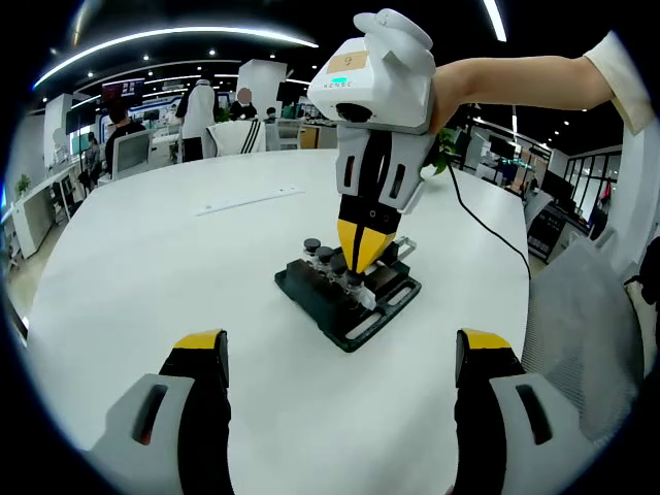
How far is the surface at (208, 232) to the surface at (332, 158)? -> roughly 84 cm
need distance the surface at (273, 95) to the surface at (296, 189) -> roughly 494 cm
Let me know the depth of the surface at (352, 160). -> roughly 19 cm
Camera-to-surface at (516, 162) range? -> roughly 370 cm
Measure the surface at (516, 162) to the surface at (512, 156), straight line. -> roughly 19 cm
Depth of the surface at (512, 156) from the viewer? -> roughly 368 cm
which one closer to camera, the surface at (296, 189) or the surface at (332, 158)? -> the surface at (296, 189)
